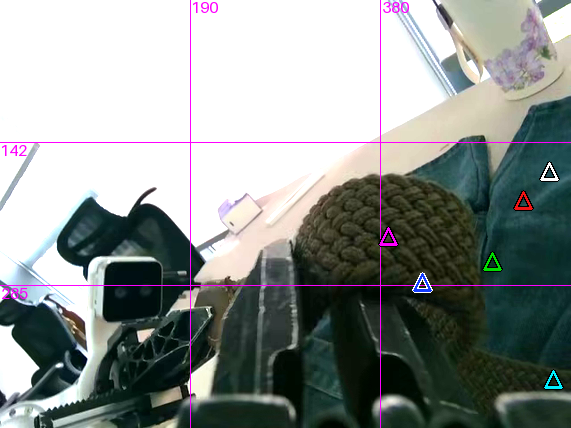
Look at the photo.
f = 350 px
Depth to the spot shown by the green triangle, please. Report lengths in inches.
Approximately 10.4 in.
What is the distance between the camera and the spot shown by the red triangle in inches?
Approximately 11.4 in.
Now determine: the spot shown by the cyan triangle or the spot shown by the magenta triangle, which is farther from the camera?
The spot shown by the cyan triangle.
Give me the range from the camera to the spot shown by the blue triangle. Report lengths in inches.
Approximately 2.8 in.
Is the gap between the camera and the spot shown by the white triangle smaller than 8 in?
No.
